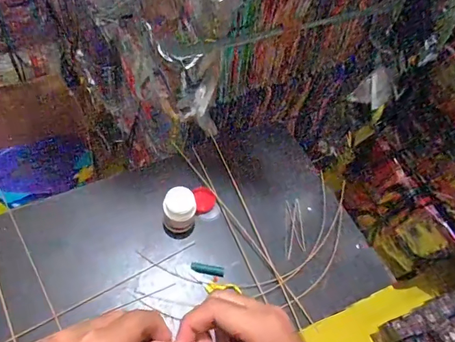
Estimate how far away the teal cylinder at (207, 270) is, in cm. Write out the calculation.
Edges: (190, 266), (224, 272)
Physical size ≈ 6.2 cm
Size in the image = √((224 − 190)² + (272 − 266)²) = 35 px
Focal length ≈ 390 px
Distance from the camera = focal length × physical size / size in the image = 390 × 6.2 / 35 = 69.1 cm
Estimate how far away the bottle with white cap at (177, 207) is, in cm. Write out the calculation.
Edges: (179, 186), (179, 233)
Physical size ≈ 8.5 cm
Size in the image = 233 − 186 = 47 px
Distance from the camera = focal length × physical size / size in the image = 390 × 8.5 / 47 = 70.5 cm
